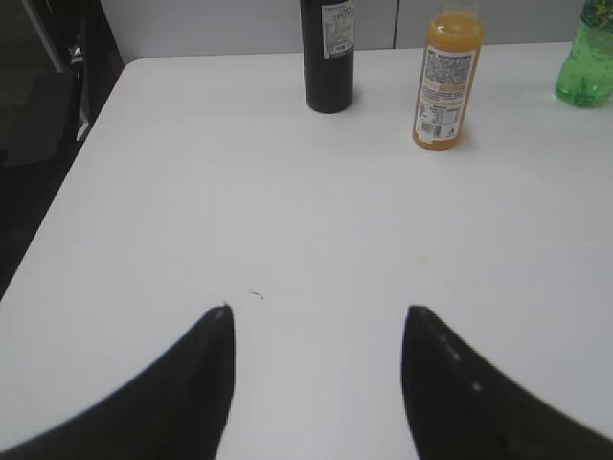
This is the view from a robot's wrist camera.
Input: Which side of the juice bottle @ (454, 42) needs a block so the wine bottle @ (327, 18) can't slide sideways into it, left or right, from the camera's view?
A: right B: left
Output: B
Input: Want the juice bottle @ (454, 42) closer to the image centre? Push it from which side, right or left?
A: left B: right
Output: B
